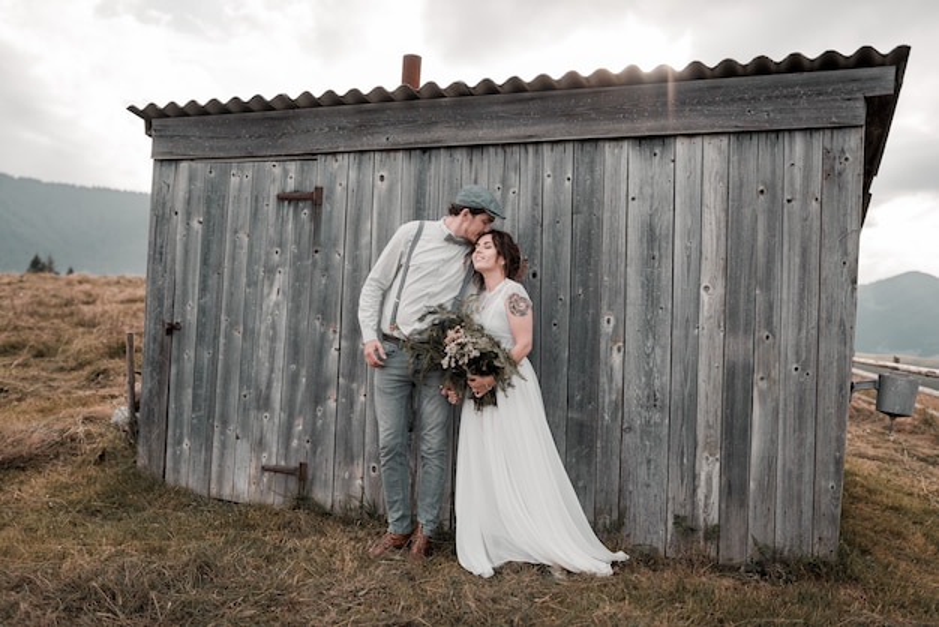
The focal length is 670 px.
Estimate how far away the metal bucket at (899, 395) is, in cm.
435.2
